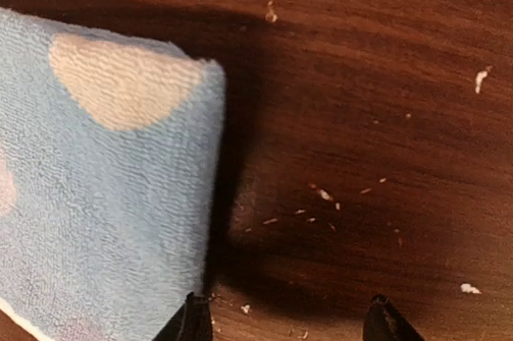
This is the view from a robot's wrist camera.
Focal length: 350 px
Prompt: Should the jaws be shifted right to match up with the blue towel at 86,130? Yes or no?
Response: no

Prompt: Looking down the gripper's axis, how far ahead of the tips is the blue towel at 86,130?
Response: 2.0 centimetres

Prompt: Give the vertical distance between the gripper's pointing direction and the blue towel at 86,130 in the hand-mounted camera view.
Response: 5.0 centimetres up

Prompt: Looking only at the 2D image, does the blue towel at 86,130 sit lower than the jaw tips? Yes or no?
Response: no

